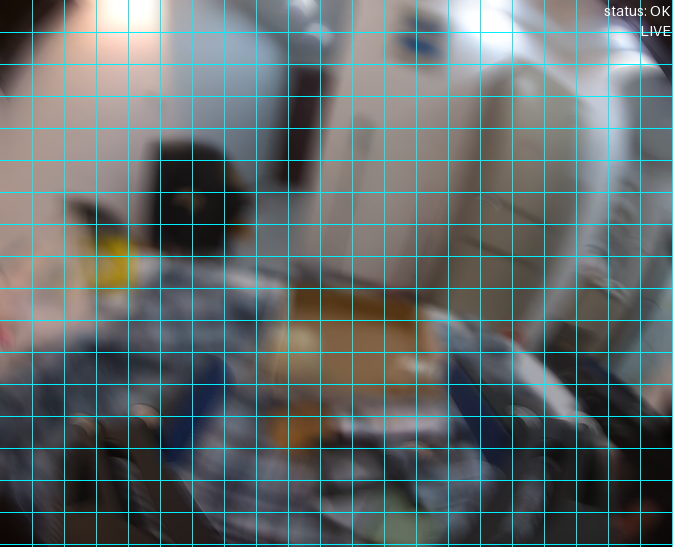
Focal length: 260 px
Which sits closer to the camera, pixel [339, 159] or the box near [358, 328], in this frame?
the box near [358, 328]
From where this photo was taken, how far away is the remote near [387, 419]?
0.9 feet
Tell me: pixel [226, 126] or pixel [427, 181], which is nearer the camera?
pixel [427, 181]
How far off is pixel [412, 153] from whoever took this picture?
4.7 feet
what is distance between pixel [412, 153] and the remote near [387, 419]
5.1 feet
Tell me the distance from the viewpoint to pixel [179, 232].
4.2 feet
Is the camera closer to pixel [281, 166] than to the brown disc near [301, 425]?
no
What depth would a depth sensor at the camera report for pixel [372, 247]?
5.8 feet
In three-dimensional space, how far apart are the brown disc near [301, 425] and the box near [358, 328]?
0.7 feet
